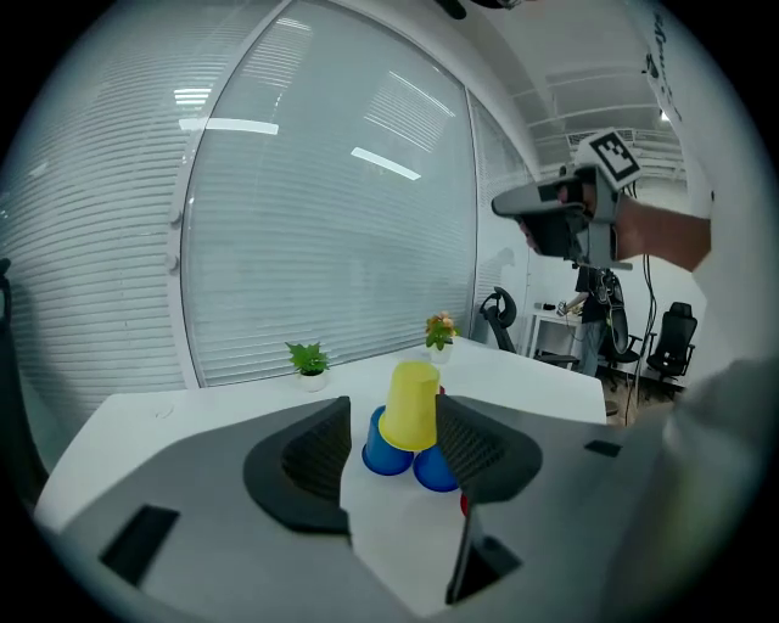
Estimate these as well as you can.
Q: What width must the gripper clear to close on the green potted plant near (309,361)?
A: 0.065 m.
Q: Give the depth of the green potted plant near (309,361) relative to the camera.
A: 0.351 m.
